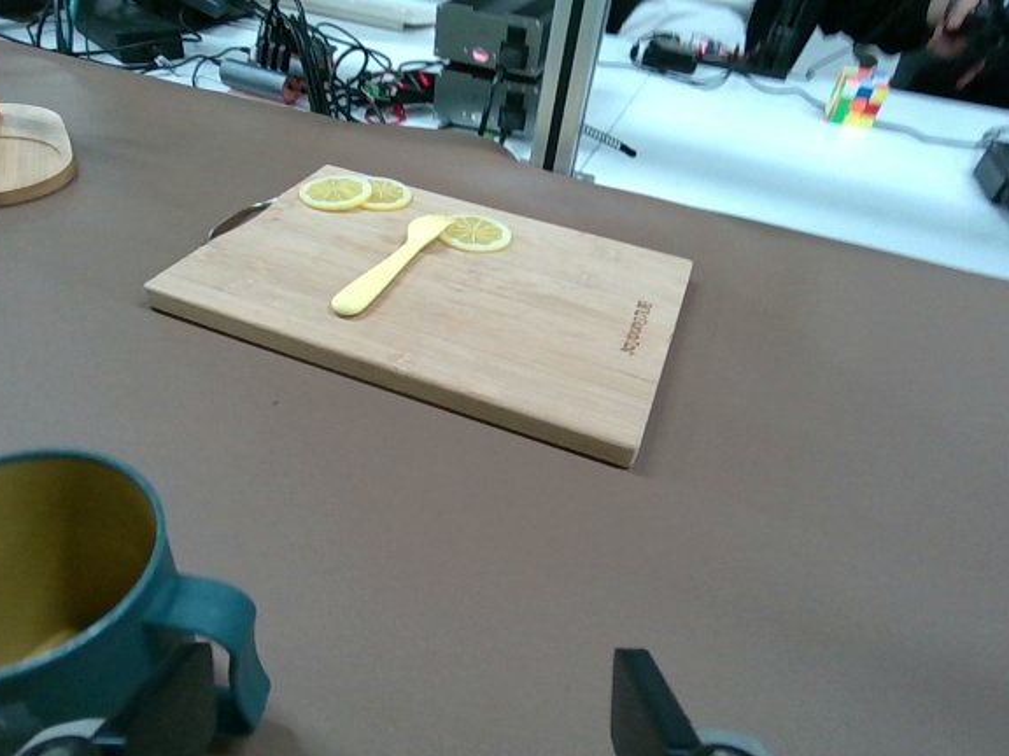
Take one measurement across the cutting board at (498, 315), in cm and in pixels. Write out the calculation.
True size ≈ 32.4 cm
Edges: (232, 232), (663, 366)
Size in pixels = √((663 − 232)² + (366 − 232)²) = 451 px
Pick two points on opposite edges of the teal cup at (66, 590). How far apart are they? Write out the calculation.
True size ≈ 8.6 cm
Edges: (46, 452), (85, 720)
Size in pixels = √((85 − 46)² + (720 − 452)²) = 271 px
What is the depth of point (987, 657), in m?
0.309
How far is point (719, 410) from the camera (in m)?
0.426
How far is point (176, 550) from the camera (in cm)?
31.2
